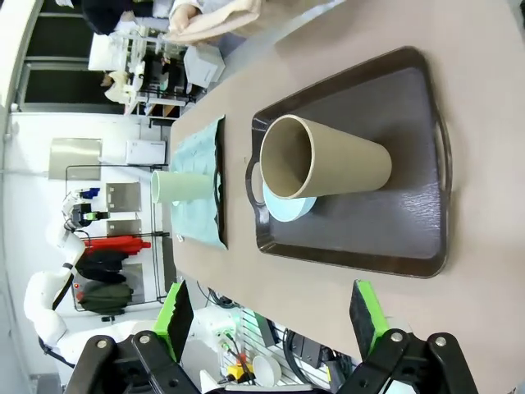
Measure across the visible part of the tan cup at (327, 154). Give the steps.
Real span ≈ 7.4 cm
Edges: (314, 196), (335, 129)
Apparent span = sqrt((335 - 314)^2 + (196 - 129)^2) = 70 px
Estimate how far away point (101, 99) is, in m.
3.95
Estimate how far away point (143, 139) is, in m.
4.18
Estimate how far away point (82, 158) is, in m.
3.81
